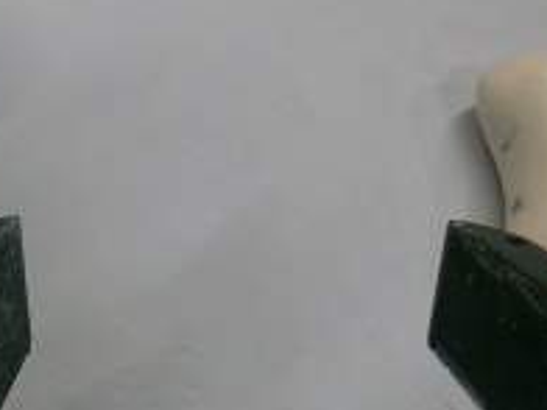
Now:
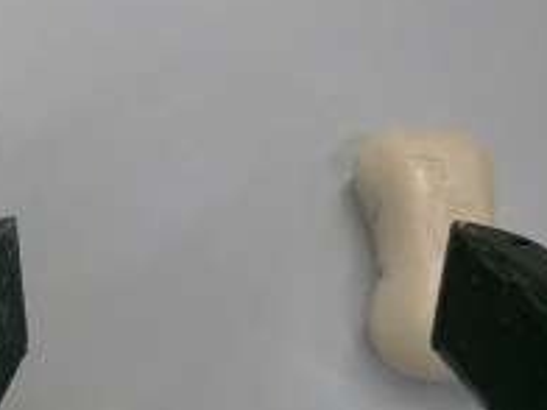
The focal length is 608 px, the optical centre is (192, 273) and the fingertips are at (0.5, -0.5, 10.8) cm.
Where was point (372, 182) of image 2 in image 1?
[507, 106]
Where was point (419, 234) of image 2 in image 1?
out of view
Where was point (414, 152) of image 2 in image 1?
out of view
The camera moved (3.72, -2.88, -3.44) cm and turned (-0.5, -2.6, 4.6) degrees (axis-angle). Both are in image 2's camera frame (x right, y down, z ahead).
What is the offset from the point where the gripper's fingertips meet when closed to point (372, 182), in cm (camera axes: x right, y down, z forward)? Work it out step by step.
In image 1: (507, 106)
Lens distortion: small
Corrected for the turn = (507, 106) rotated by (0.5, 2.6, -4.6) degrees = (529, 70)
Disparity in x = 529 - 372 = 157 px
Pixels from centre = 529 - 192 = 337 px
Depth = (focal length * move right - pixels from centre * move ahead) / disparity = (608 * 3.72 - 337 * (-3.44)) / 157 = (2261.76 - (-1159.28)) / 157 = 3421.04 / 157 = 21.8 cm
Right of the camera = (x - centre x) * depth / focal length = (372 - 192) * 21.8 / 608 = 6.5 cm
Down from the camera = (y - centre y) * depth / focal length = (182 - 273) * 21.8 / 608 = -3.3 cm
Offset = (right, down, depth) - fingertips = (6.5, -3.3, 21.8) - (0.5, -0.5, 10.8) = (6.0, -2.8, 11.0) cm
Would closing now pinch that exact spot? no
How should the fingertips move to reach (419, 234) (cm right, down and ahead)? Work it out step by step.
In image 1: out of view, so can't triangulate
Depth ~ 19.8 cm
Right of the camera = (x - centre x) * depth / focal length = (419 - 192) * 19.8 / 608 = 7.4 cm
Down from the camera = (y - centre y) * depth / focal length = (234 - 273) * 19.8 / 608 = -1.3 cm
Offset = (right, down, depth) - fingertips = (7.4, -1.3, 19.8) - (0.5, -0.5, 10.8) = (6.9, -0.8, 9.0) cm
Would closing now pinch that exact spot? no
